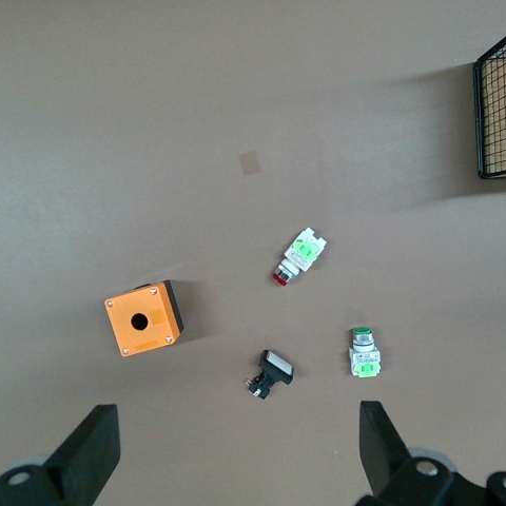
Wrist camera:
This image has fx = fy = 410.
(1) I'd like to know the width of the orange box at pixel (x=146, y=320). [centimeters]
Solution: 8.4 cm
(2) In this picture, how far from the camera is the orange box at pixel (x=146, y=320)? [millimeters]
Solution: 520 mm
